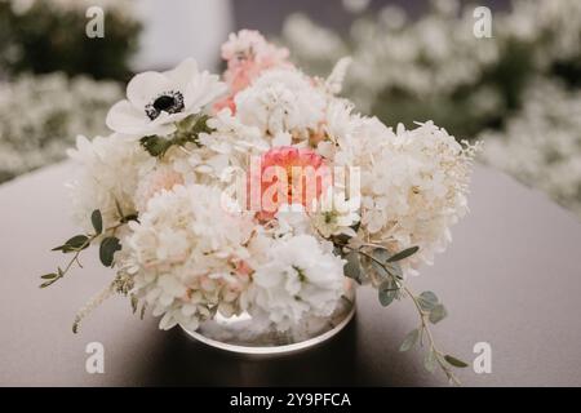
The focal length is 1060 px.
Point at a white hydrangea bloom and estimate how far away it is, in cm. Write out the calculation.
Pixel: (412, 187)
Endpoints: (408, 130), (416, 265)
Apparent size = √((416 − 408)² + (265 − 130)²) = 135 px
Real size ≈ 10.1 cm
Distance from the camera = focal length × real size / apparent size = 1060 × 10.1 / 135 = 79.3 cm
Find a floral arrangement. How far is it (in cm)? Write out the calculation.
Pixel: (262, 196)
Endpoints: (76, 177), (464, 212)
Apparent size = √((464 − 76)² + (212 − 177)²) = 390 px
Real size ≈ 29.3 cm
Distance from the camera = focal length × real size / apparent size = 1060 × 29.3 / 390 = 79.6 cm
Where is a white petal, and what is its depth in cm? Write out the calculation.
Pixel: (146, 88)
Endpoints: (127, 97), (167, 78)
Apparent size = √((167 − 127)² + (97 − 78)²) = 44 px
Real size ≈ 3.6 cm
Distance from the camera = focal length × real size / apparent size = 1060 × 3.6 / 44 = 86.7 cm
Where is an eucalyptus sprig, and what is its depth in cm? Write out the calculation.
Pixel: (399, 291)
Endpoints: (347, 244), (458, 383)
Apparent size = √((458 − 347)² + (383 − 244)²) = 178 px
Real size ≈ 13.5 cm
Distance from the camera = focal length × real size / apparent size = 1060 × 13.5 / 178 = 80.4 cm
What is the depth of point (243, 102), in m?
0.83
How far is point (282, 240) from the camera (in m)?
0.75
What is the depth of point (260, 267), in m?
0.74
